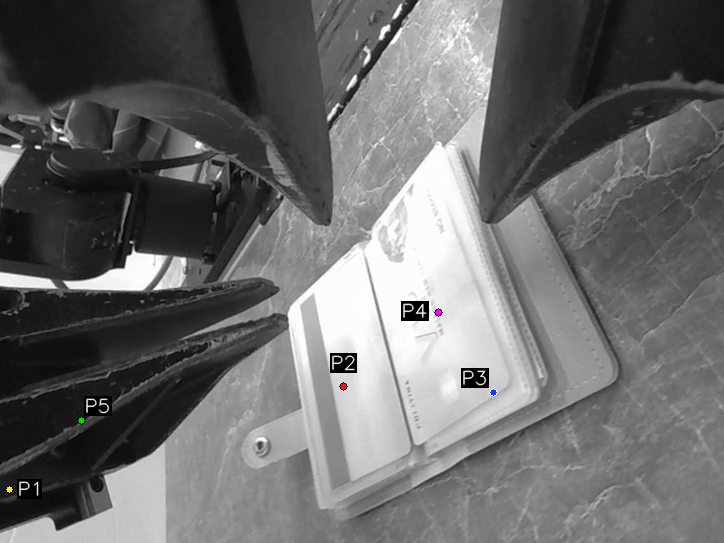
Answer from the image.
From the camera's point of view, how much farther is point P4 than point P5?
About 24mm.
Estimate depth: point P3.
About 148mm.
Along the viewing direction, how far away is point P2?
About 221mm.
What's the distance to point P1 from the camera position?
About 154mm.
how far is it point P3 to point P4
About 35mm.
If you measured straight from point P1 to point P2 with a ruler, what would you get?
About 115mm.
